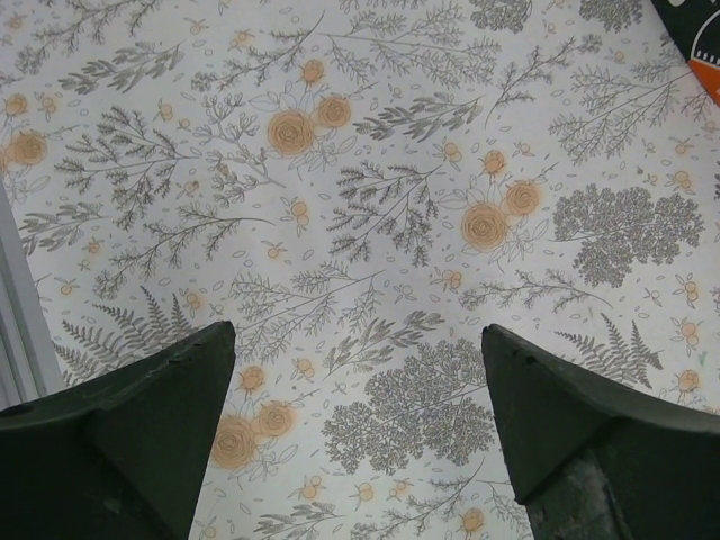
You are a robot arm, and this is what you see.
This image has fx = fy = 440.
Operator: Is the camera closer to pixel column 132, row 270 than to pixel column 136, row 375?
Robot: no
Operator: Pixel column 169, row 141 vs pixel column 61, row 498: is the first one nearer the camera?
Robot: no
Operator: Is the gap between the camera and pixel column 55, row 217 smaller than 9 in?
Robot: no
Operator: What's the z-distance of pixel column 447, row 428 from the camera?
Robot: approx. 14.5 in
